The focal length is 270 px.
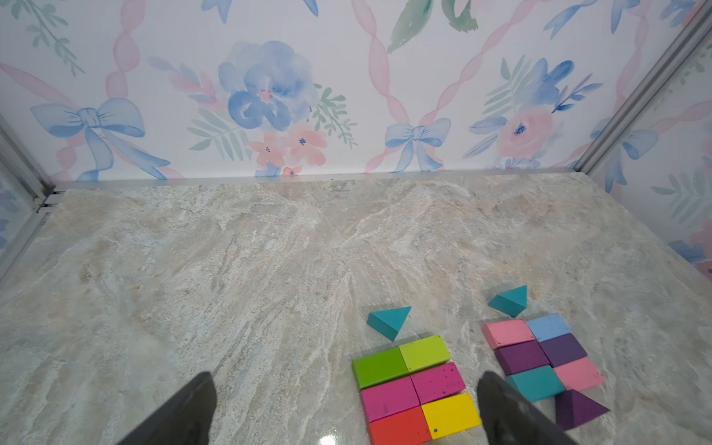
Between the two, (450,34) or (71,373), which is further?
(450,34)

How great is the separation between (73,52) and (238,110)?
0.687 ft

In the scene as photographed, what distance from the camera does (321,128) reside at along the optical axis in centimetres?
51.7

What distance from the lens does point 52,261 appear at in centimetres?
36.2

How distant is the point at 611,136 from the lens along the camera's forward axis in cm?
68.3

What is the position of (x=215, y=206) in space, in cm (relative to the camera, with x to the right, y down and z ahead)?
(-24.4, -2.5, 46.8)

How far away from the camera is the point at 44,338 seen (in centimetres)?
30.0

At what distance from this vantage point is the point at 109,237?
398 mm

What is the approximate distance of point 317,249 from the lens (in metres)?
0.44

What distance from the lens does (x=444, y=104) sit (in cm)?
55.0

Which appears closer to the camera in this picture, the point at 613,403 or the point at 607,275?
the point at 613,403

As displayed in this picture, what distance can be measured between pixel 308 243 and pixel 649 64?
0.79 metres

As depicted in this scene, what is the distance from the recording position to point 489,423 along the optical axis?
8.8cm

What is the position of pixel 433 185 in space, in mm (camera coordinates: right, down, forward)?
(166, -73, 598)

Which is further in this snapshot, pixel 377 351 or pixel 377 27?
pixel 377 27

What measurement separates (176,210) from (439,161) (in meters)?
0.54

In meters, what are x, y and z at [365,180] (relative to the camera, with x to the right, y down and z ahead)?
(0.019, -0.080, 0.572)

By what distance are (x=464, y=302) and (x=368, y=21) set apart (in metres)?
0.42

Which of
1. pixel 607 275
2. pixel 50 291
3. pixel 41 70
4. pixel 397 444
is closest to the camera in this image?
pixel 397 444

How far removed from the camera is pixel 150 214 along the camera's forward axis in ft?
1.43

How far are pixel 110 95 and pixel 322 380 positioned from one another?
0.48 meters

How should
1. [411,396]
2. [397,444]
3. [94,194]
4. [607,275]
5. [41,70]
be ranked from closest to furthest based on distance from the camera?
[397,444] → [411,396] → [41,70] → [94,194] → [607,275]

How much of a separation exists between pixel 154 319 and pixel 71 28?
364mm
